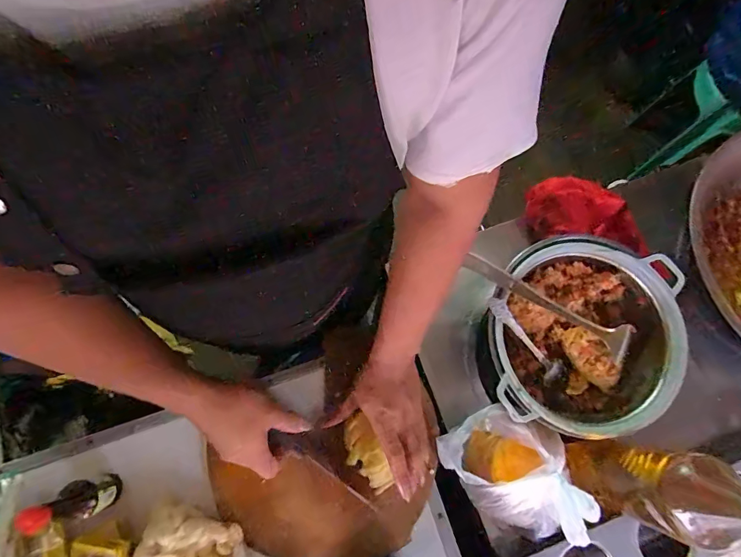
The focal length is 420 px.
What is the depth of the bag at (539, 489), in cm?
55.8
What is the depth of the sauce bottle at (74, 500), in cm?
51.2
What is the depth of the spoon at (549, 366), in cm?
59.8
